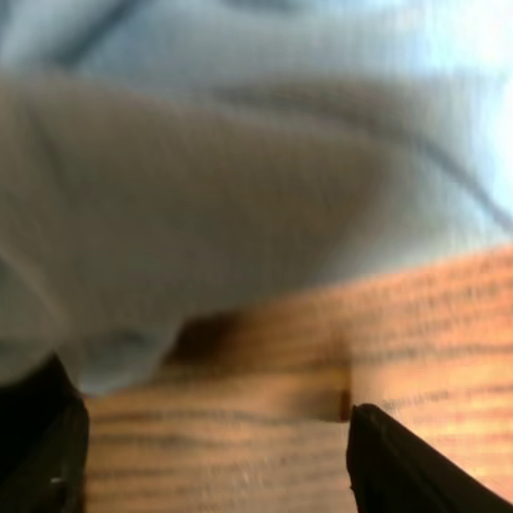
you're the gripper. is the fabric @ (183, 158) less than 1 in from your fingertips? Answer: Nope.
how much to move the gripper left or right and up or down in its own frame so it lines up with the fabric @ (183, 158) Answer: 0.2 in to the left, then 2.0 in up.
